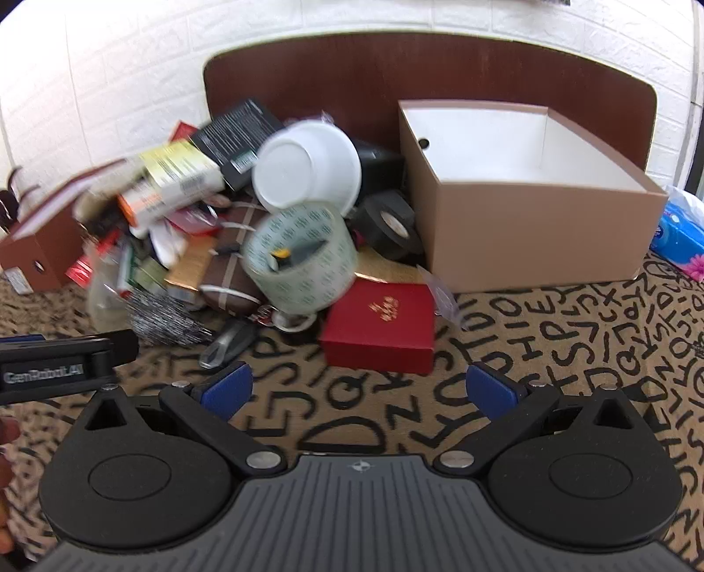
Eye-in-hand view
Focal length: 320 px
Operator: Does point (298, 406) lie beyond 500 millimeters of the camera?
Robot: no
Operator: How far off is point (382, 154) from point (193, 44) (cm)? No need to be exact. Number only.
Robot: 40
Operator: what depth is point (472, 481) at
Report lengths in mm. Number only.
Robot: 49
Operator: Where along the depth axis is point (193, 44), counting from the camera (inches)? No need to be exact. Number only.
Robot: 16
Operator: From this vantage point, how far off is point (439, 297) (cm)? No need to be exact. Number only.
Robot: 27
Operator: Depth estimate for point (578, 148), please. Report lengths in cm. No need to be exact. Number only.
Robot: 38
